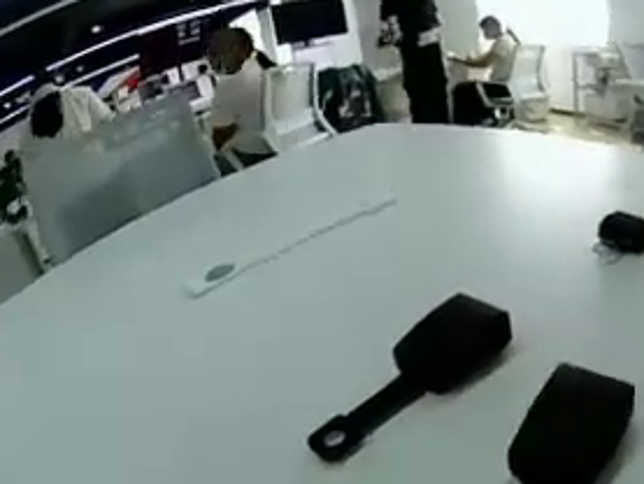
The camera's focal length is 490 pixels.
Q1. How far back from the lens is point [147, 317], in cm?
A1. 66.2 cm.

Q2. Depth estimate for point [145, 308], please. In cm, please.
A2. 70.0 cm.

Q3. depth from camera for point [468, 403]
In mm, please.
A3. 317 mm.

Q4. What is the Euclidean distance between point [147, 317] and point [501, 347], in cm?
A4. 49.2 cm.

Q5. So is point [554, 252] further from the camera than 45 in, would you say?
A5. No.

